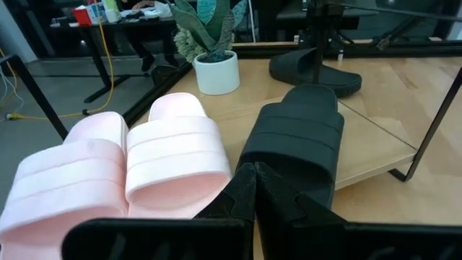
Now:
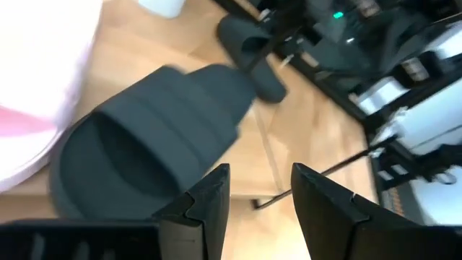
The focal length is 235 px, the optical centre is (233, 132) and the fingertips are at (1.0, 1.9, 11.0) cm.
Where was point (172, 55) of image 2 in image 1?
[256, 106]
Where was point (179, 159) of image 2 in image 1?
[313, 151]
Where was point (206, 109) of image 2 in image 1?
[308, 113]
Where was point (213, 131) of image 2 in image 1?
[324, 124]
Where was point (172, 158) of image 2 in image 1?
[308, 153]
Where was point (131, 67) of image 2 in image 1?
[237, 129]
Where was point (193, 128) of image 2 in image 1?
[308, 129]
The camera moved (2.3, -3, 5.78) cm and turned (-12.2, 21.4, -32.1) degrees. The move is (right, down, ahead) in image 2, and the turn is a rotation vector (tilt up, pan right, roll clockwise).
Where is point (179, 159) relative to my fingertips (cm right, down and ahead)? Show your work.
In image 1: (313, 151)
Lens distortion: small
Corrected for the turn = (313, 151) rotated by (12.2, -21.4, 32.1) degrees = (219, 117)
Parallax in y = 117 − 159 = -42 px
Pixels from centre = 117 − 132 = -15 px
Depth = (focal length × move down − pixels from centre × move ahead) ÷ parallax = (235 × (-3) − (-15) × 5.78) ÷ (-42) = (-705 − (-86.7)) ÷ (-42) = -618.3 ÷ (-42) = 14.7 cm
Right of the camera = (x − centre x) × depth ÷ focal length = (179 − 233) × 14.7 ÷ 235 = -3.4 cm
Down from the camera = (y − centre y) × depth ÷ focal length = (159 − 132) × 14.7 ÷ 235 = 1.7 cm
From the fingertips = (right, down, depth) − fingertips = (-3.4, 1.7, 14.7) − (1.0, 1.9, 11.0) = (-4.4, -0.2, 3.7) cm
Between the fingers? no
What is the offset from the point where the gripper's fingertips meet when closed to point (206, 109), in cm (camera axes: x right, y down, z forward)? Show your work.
In image 1: (308, 113)
Lens distortion: small
Corrected for the turn = (308, 113) rotated by (12.2, -21.4, 32.1) degrees = (235, 84)
Parallax in x = 235 − 206 = 29 px
Pixels from centre = 235 − 233 = 2 px
Depth = (focal length × move right − pixels from centre × move ahead) ÷ parallax = (235 × 2.3 − 2 × 5.78) ÷ 29 = (540.5 − 11.56) ÷ 29 = 528.94 ÷ 29 = 18.2 cm
Right of the camera = (x − centre x) × depth ÷ focal length = (206 − 233) × 18.2 ÷ 235 = -2.1 cm
Down from the camera = (y − centre y) × depth ÷ focal length = (109 − 132) × 18.2 ÷ 235 = -1.8 cm
From the fingertips = (right, down, depth) − fingertips = (-2.1, -1.8, 18.2) − (1.0, 1.9, 11.0) = (-3.1, -3.7, 7.2) cm
Between the fingers? no
